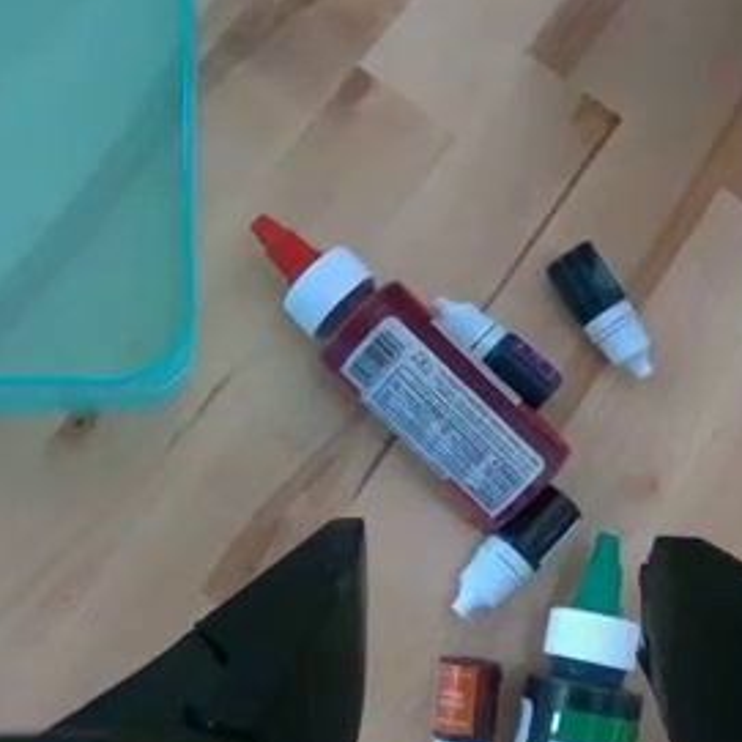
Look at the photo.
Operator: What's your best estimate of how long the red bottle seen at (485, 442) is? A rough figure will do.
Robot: about 12 centimeters
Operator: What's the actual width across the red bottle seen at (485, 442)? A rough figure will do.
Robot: about 3 centimeters
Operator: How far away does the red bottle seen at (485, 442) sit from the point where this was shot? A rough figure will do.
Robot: about 26 centimeters
